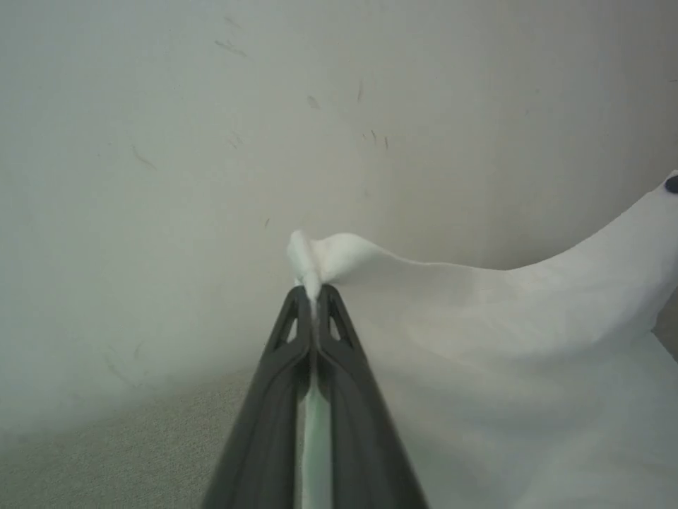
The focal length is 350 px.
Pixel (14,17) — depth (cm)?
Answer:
I'd say 25.3 cm.
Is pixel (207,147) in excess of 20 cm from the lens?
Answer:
Yes
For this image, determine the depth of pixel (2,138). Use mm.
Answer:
About 284 mm.
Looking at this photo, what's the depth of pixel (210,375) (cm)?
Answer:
47.9 cm or so.
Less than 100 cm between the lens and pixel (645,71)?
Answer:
Yes
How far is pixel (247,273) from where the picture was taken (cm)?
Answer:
Roughly 43.9 cm.
